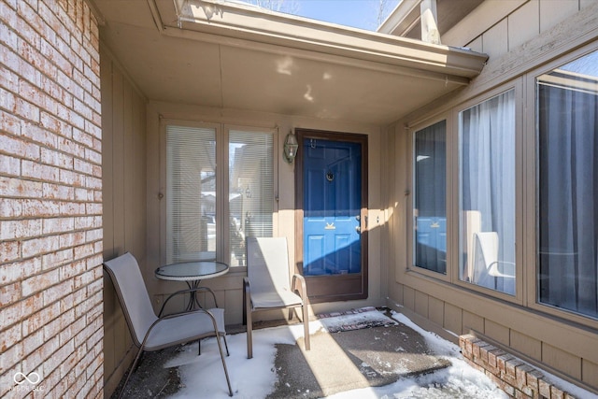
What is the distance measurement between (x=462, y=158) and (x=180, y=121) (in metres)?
2.96

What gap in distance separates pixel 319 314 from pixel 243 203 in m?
1.65

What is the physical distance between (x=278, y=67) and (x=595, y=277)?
8.59 ft

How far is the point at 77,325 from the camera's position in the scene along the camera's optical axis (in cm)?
131

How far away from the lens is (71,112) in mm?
1317

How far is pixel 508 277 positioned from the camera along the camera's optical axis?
7.20 feet

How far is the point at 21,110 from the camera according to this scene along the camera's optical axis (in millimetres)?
998

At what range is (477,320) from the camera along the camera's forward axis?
2381 millimetres

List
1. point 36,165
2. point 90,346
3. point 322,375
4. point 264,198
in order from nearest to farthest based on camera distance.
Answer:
point 36,165 → point 90,346 → point 322,375 → point 264,198

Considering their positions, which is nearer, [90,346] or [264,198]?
[90,346]

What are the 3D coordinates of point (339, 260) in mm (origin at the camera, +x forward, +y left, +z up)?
(3525, -532, -794)

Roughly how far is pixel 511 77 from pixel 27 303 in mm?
3226

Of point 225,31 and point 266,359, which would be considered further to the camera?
point 266,359

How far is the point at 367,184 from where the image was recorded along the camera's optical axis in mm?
3588

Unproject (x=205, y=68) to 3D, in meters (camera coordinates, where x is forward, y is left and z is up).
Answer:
(2.19, 0.76, 1.06)

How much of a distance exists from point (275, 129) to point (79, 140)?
215cm

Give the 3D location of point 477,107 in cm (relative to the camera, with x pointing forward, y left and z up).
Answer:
(248, -165, 84)

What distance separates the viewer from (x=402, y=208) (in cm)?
335

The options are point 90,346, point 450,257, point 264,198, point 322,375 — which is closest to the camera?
point 90,346

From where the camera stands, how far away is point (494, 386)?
1.97 meters

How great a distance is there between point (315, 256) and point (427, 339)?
1467 millimetres

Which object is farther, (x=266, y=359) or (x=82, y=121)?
(x=266, y=359)

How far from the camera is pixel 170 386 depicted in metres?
1.98
